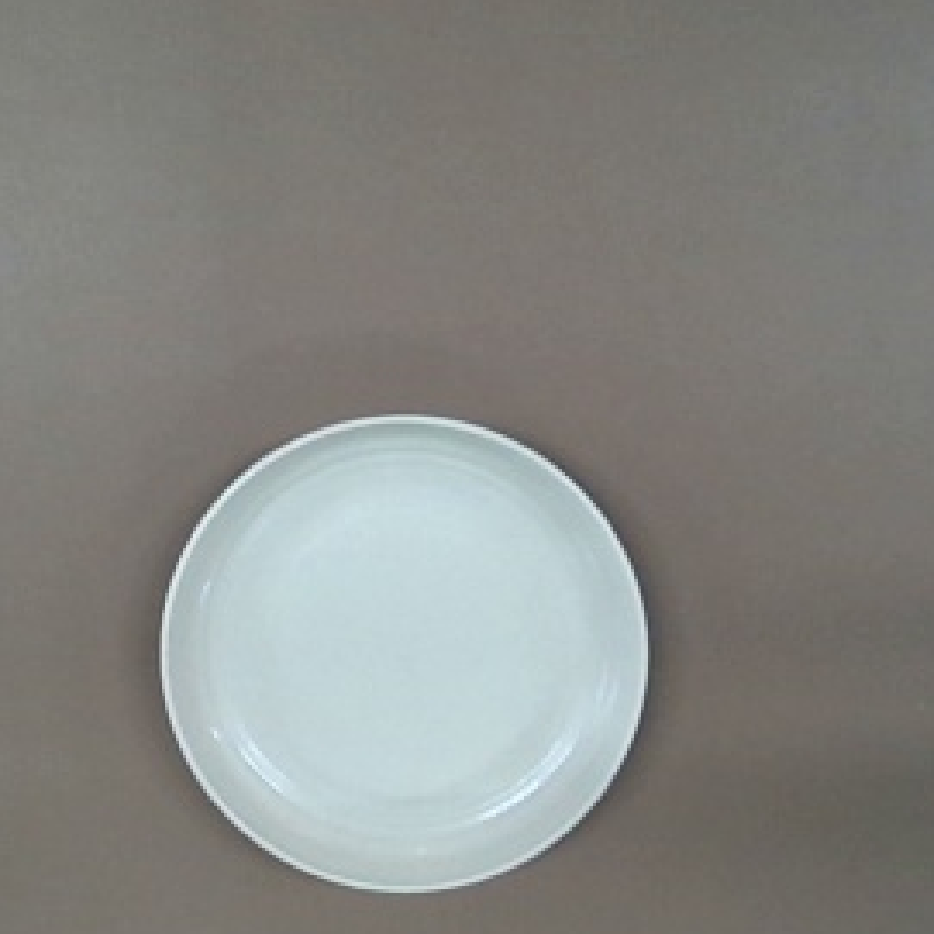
**Question:** teleop here, will the round cream-beige plate fit between the pads at 28 cm open? (Y/N)
**Answer:** Y

**Question:** How far off is the round cream-beige plate from whoever took this picture (cm)? Tell me briefly.
**Answer:** Somewhere near 56.1 cm.

